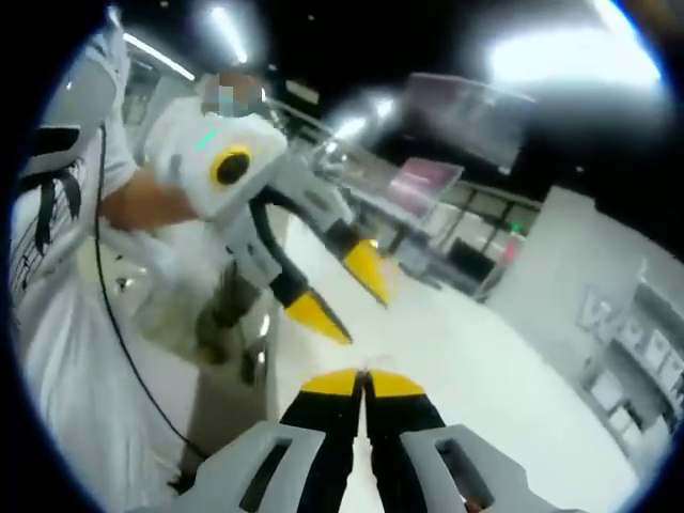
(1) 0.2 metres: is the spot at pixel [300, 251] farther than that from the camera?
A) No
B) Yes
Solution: B
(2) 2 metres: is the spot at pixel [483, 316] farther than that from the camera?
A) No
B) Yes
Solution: A
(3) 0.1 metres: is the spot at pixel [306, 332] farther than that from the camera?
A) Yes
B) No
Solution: A
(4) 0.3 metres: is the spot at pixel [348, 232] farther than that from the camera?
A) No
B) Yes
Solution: A
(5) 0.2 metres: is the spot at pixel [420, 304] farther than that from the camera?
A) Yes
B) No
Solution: A
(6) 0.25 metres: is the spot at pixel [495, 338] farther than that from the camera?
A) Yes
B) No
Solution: A
